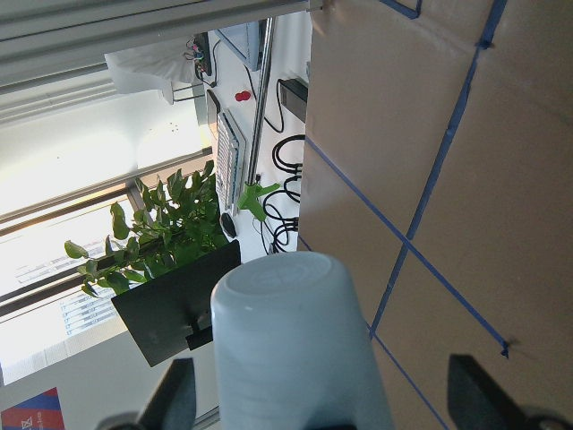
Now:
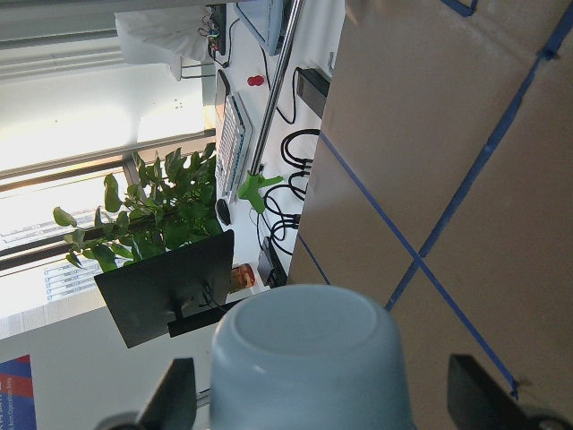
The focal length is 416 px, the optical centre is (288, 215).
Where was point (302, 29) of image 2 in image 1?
[278, 44]
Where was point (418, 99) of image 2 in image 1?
[385, 96]
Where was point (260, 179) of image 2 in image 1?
[257, 188]
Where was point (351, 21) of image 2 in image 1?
[318, 32]
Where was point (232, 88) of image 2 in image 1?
[222, 105]
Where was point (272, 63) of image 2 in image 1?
[256, 77]
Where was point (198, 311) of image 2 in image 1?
hidden
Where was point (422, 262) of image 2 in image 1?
[410, 244]
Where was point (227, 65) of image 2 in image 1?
[215, 85]
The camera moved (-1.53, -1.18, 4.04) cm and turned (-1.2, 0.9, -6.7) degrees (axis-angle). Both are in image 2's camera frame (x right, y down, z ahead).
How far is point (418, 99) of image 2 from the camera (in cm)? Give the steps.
In image 1: (385, 96)
Lens distortion: small
Without the rotation = (385, 96) rotated by (1.2, -0.9, 6.7) degrees = (392, 99)
Shift in x = 392 - 418 = -26 px
Pixels from centre = 392 - 288 = 104 px
Depth = (focal length * move right - pixels from centre * move ahead) / shift = (416 * (-1.53) - 104 * 4.04) / (-26) = (-636.48 - 420.16) / (-26) = -1056.64 / (-26) = 40.6 cm
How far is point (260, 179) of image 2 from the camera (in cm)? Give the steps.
In image 1: (257, 188)
Lens distortion: small
Without the rotation = (257, 188) rotated by (1.2, -0.9, 6.7) degrees = (254, 175)
Shift in x = 254 - 260 = -6 px, too small to triangulate
Depth: about 92.0 cm
